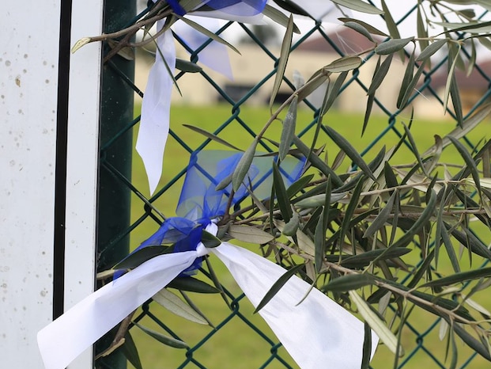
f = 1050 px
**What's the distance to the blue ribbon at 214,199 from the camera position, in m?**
0.886

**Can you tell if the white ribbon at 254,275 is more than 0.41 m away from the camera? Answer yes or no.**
Yes.

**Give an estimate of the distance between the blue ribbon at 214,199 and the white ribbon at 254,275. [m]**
0.075

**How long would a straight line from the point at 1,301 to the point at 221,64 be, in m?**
0.278

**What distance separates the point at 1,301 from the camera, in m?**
0.872

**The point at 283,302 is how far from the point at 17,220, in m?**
0.229

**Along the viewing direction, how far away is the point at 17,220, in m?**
0.864

